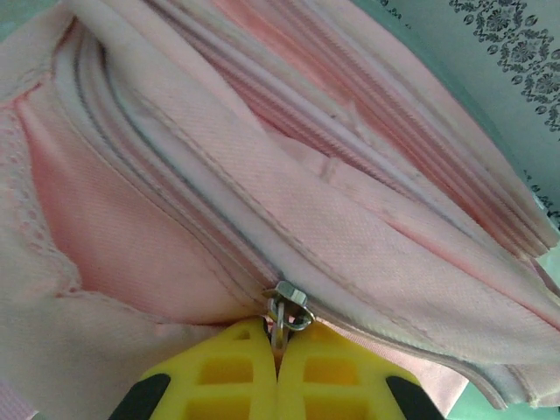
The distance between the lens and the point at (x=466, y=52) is fifty-five centimetres.
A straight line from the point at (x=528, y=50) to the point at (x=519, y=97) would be seven centimetres long.
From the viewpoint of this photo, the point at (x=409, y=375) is six centimetres away.
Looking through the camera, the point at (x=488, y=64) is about fifty-four centimetres away.
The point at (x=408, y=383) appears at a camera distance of six centimetres.
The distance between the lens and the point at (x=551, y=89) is fifty centimetres.
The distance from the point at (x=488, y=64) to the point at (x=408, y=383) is sixty-three centimetres.
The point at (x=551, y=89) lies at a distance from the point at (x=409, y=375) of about sixty-two centimetres.
